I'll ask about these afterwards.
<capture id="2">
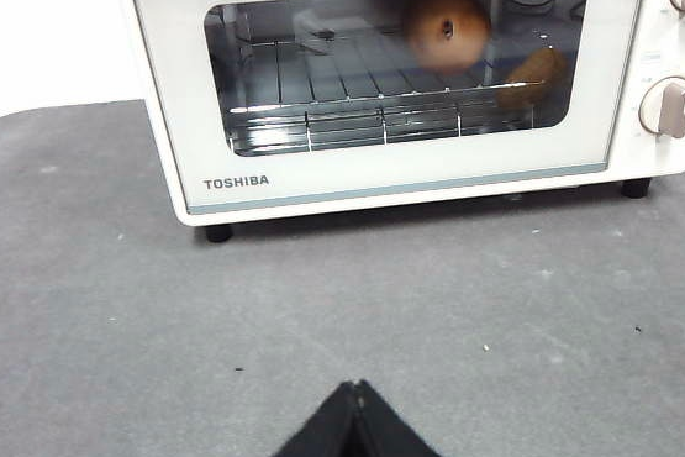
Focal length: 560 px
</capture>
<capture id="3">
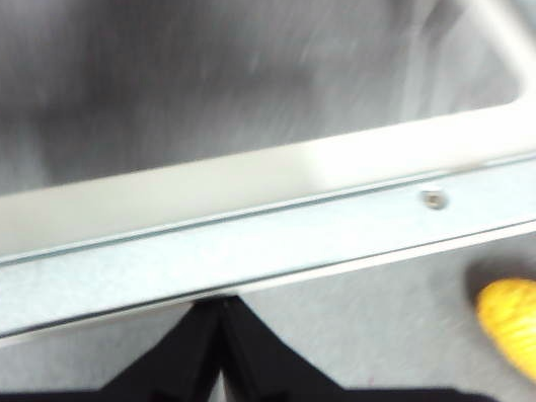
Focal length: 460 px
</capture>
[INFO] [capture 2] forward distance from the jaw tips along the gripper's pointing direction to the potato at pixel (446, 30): 27 cm
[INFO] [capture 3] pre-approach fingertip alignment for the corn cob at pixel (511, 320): 15 cm right, then 7 cm down
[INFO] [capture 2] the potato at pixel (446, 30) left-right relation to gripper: right
